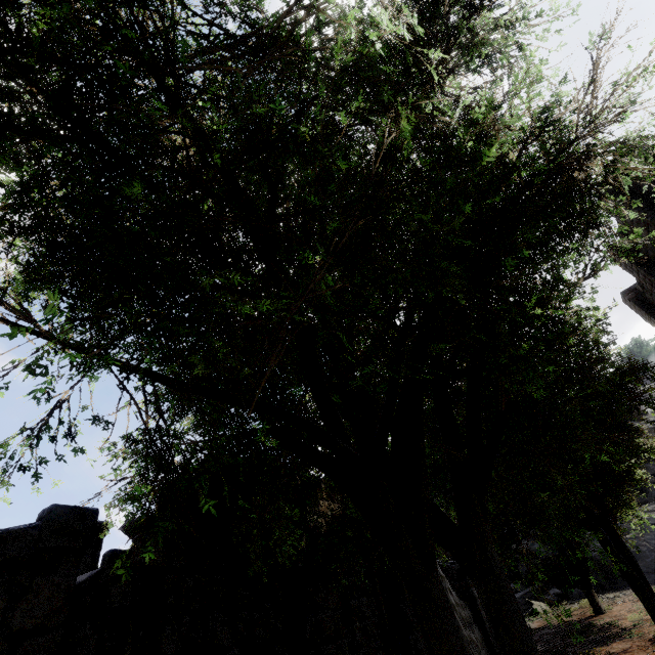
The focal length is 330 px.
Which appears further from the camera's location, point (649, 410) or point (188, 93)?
point (649, 410)

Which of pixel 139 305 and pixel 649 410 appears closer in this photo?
pixel 139 305

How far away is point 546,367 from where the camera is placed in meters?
5.12

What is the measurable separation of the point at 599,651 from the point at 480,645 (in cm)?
424

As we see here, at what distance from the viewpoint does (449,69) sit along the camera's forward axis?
3.91m

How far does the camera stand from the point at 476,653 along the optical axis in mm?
12922

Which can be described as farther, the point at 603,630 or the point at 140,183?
the point at 603,630

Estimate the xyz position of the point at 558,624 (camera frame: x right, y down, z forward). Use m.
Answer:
(11.02, 14.20, 15.64)

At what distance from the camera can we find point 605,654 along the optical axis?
36.2 feet

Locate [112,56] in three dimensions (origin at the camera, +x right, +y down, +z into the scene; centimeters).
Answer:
(-153, -193, 233)

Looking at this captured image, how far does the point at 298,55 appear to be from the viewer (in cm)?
249

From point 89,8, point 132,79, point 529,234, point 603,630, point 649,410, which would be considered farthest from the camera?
point 649,410

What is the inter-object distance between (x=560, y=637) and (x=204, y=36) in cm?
2136

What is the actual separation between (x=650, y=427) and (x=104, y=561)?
116 feet

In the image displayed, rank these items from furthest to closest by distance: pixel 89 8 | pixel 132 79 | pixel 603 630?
1. pixel 603 630
2. pixel 132 79
3. pixel 89 8

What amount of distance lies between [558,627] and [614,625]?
3000mm

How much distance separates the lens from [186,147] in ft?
8.61

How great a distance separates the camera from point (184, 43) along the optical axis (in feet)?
7.49

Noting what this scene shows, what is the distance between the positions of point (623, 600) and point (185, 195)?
84.2 feet

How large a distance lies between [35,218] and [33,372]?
1.51 meters

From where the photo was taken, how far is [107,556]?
430cm

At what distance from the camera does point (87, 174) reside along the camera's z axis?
235cm

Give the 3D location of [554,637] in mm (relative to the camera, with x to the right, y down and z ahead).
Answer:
(9788, 13367, 14141)
